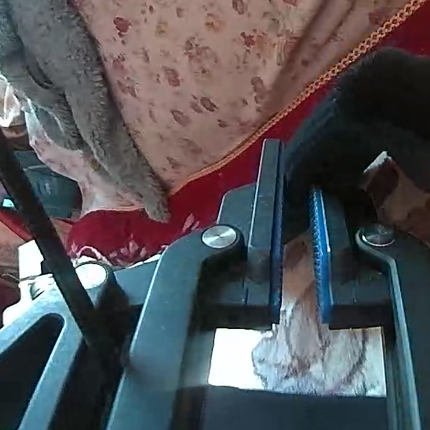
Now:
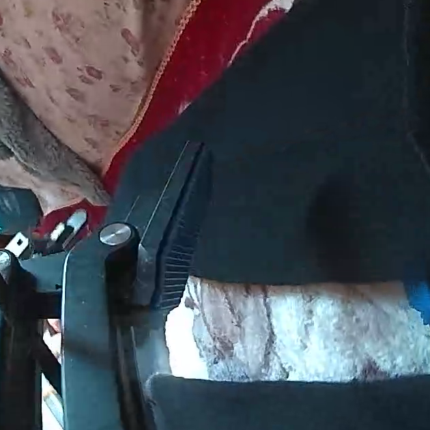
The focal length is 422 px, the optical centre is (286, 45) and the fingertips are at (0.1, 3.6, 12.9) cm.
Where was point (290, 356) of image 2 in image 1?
[376, 376]
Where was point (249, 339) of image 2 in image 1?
[333, 360]
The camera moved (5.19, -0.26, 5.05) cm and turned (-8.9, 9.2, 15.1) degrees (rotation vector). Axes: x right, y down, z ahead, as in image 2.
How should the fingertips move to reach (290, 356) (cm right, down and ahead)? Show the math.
In image 1: (376, 376)
Lens distortion: too large to triangulate
Estimated depth ~ 13.3 cm
Right of the camera ~ 0.1 cm
Down from the camera ~ 12.3 cm
From the fingertips = (right, down, depth) - fingertips = (0.1, 12.3, 13.3) - (0.1, 3.6, 12.9) = (0.0, 8.7, 0.4) cm
Between the fingers? no
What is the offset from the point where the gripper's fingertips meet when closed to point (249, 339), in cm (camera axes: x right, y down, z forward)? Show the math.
In image 1: (333, 360)
Lens distortion: too large to triangulate
Estimated depth ~ 16.0 cm
Right of the camera ~ -1.7 cm
Down from the camera ~ 13.6 cm
From the fingertips = (right, down, depth) - fingertips = (-1.7, 13.6, 16.0) - (0.1, 3.6, 12.9) = (-1.8, 10.0, 3.1) cm
Between the fingers? no
